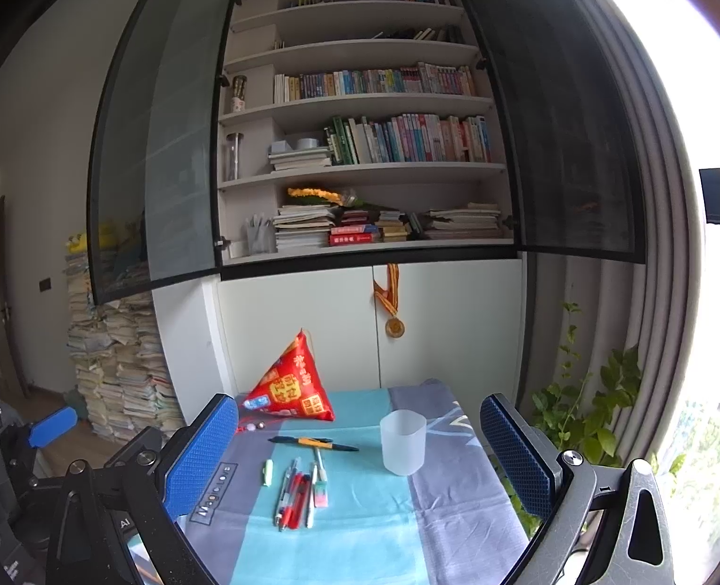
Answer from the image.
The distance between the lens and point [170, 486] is 0.06m.
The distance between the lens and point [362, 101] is 0.87m.
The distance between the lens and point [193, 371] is 0.88m.
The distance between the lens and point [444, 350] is 0.94m.
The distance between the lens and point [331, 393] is 0.74m.
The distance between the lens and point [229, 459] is 0.46m.
